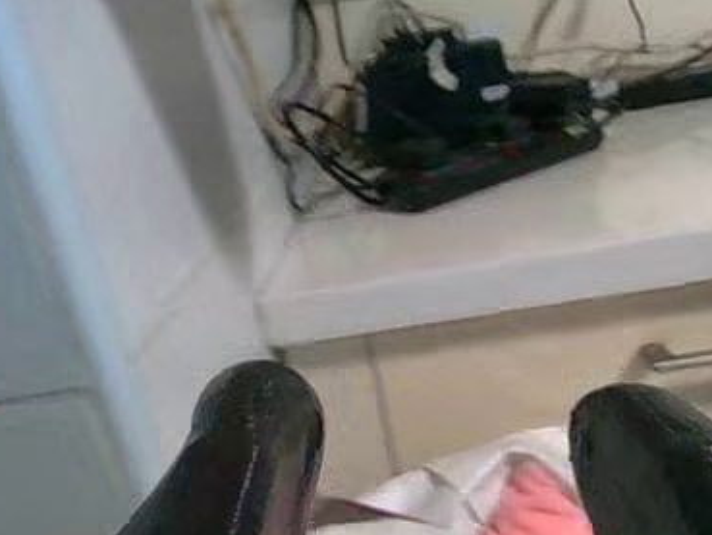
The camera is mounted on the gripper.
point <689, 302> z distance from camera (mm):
487
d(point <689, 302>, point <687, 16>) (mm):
523
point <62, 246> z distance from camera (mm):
250
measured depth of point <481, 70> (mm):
812
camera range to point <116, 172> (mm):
295
